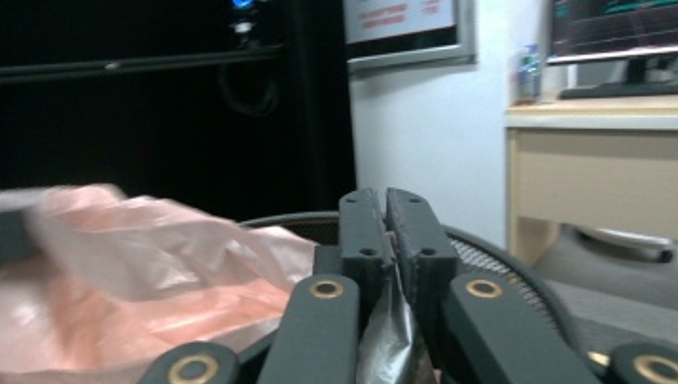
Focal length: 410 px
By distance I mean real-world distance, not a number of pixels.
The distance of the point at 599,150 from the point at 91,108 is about 1.6 meters.
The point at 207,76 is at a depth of 1.5 meters.
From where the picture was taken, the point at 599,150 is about 1.3 meters away.
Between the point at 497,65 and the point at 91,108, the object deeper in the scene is the point at 497,65.
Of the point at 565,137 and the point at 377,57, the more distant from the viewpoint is the point at 377,57.
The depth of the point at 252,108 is 1.7 meters.
